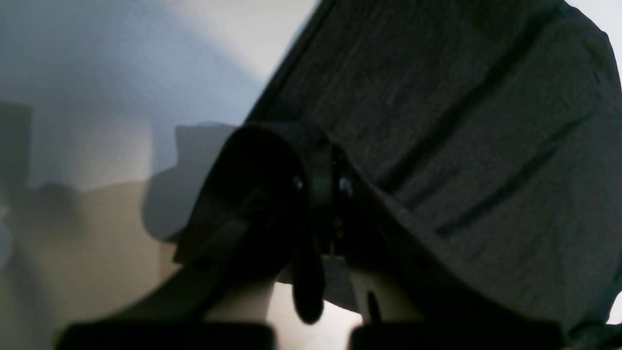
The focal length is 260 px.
Depth reading at point (373, 35)?
Answer: 15.7 cm.
What's the range from the camera to point (173, 84)?
Answer: 11.6 cm.
What's the z-distance of point (442, 38) from the camera?
Answer: 17.9 cm.
What's the distance to point (50, 239) from the camera position?
Answer: 10.4 cm.
How much distance separates the camera from point (210, 63)?
Answer: 12.1 cm.
Is the distance from the camera to point (443, 22) smaller than the distance from the camera to point (164, 147)? (yes/no)
Answer: No.
